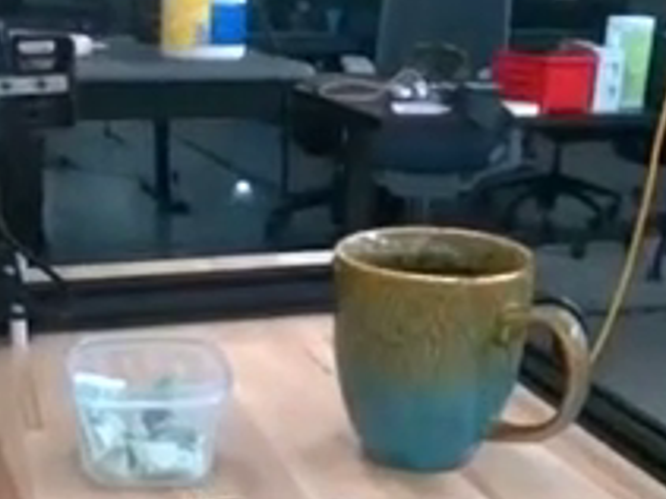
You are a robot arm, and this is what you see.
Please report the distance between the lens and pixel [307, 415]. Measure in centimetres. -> Approximately 62 centimeters.
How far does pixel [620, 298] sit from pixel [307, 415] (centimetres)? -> 299 centimeters or so.
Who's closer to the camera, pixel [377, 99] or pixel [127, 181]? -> Pixel [377, 99], it seems.
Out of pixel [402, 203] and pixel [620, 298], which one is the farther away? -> The more distant is pixel [620, 298].
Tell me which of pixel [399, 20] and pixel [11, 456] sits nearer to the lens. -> Looks like pixel [11, 456].
